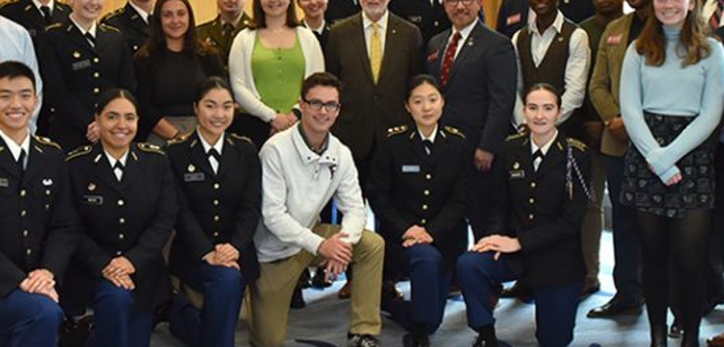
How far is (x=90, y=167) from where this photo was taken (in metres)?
4.03

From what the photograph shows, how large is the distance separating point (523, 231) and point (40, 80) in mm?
2285

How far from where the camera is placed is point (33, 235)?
147 inches

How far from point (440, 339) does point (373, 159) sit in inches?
35.0

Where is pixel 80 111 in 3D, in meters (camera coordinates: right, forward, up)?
(-1.29, 4.65, 0.29)

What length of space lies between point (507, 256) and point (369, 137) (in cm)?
96

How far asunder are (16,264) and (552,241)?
7.55 ft

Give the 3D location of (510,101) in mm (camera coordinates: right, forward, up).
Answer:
(717, 5063, 349)

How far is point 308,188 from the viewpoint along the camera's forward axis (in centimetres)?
457

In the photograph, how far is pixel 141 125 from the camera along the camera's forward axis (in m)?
4.95

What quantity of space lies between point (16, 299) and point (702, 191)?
2.68m

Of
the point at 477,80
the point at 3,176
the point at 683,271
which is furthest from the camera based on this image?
the point at 477,80

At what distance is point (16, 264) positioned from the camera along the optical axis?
12.1 feet

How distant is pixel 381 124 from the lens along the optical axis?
5.20m

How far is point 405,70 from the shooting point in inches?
205

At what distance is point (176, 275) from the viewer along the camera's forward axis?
14.6ft

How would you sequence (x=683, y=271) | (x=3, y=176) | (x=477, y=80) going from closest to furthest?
(x=3, y=176)
(x=683, y=271)
(x=477, y=80)

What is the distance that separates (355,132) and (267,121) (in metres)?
0.45

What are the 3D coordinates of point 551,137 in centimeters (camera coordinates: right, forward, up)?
(85, 470, 16)

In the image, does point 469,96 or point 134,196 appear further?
point 469,96

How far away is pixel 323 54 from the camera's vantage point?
5.28 meters

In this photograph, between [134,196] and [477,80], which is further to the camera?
[477,80]

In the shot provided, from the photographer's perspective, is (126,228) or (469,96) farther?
(469,96)
